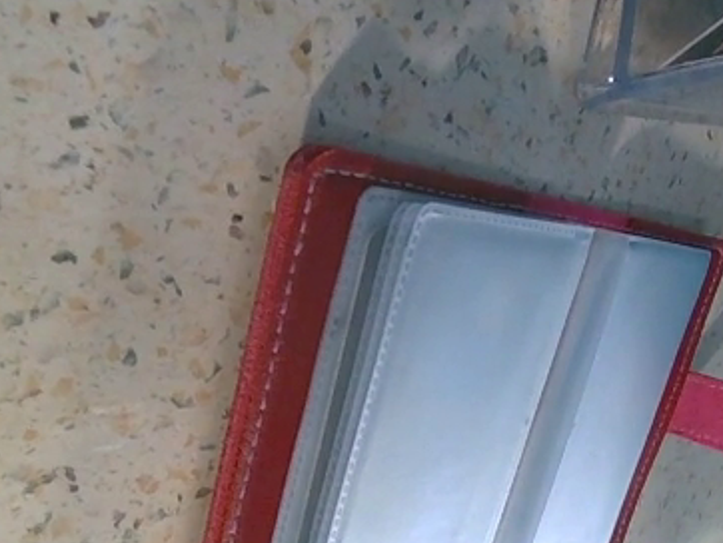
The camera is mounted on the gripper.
Quick check: how far is the wallet @ (474,398) from the point at (412,502) (centimetres)?

roughly 2.2 centimeters

Quick check: how far is the point at (310,508) from the point at (598,250) (centimetres)?

roughly 8.0 centimeters

Quick check: how far is the point at (220,438) from the point at (352,248) (centimetres)?

roughly 3.6 centimeters

